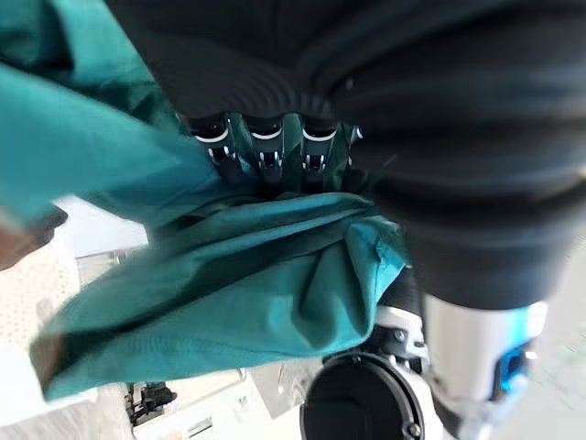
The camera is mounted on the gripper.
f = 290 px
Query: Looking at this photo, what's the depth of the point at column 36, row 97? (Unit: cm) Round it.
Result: I'd say 11 cm.
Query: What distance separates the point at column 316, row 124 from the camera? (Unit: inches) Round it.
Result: Roughly 4 in from the viewpoint.
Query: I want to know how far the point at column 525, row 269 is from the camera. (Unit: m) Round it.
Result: 0.06 m from the camera.
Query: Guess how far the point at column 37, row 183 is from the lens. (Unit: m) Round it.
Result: Somewhere near 0.12 m.
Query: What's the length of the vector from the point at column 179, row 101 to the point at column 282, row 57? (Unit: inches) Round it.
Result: The distance is about 2 in.
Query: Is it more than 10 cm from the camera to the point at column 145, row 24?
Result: No.
